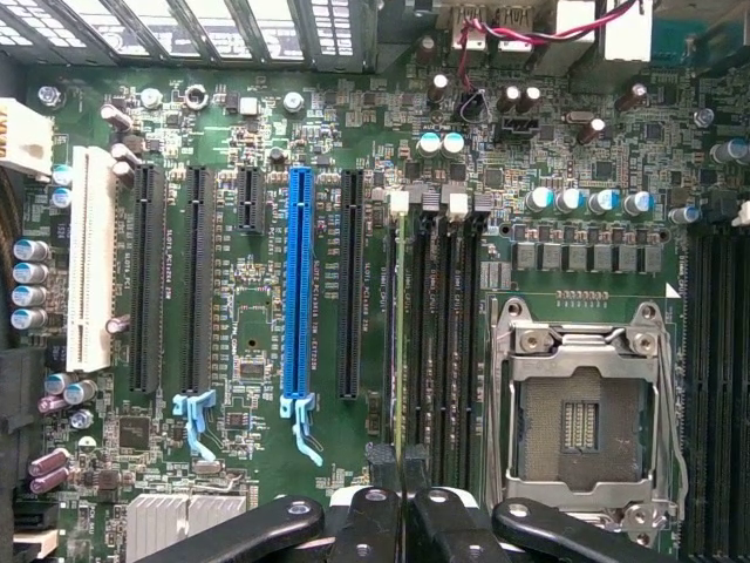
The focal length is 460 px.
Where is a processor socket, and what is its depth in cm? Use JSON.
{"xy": [580, 415], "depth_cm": 18.7}
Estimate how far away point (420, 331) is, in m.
0.187
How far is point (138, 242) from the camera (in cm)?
17.9
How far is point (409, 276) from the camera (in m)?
0.188
